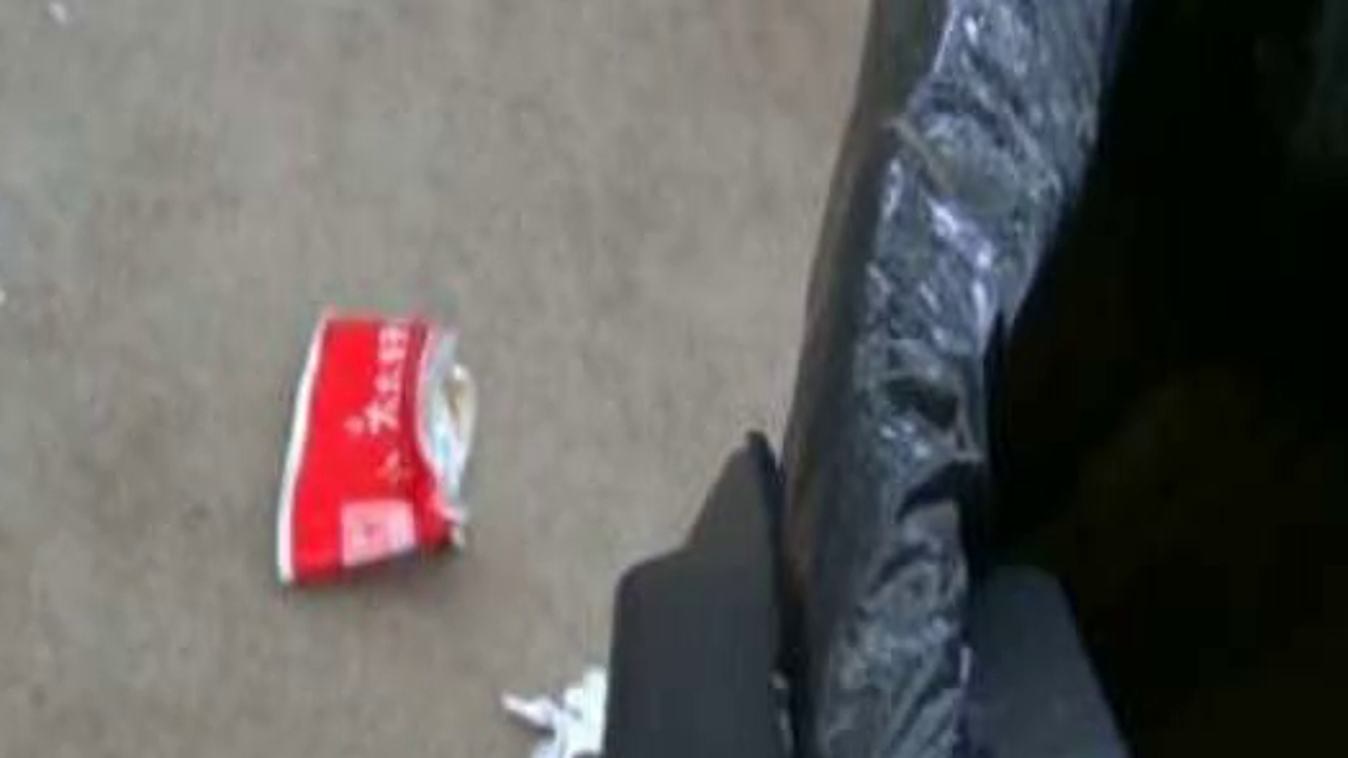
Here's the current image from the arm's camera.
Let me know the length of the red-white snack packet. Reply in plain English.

Best guess, 144mm.

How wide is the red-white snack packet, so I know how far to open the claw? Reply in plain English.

95mm wide.

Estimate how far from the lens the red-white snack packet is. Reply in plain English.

Around 682mm.

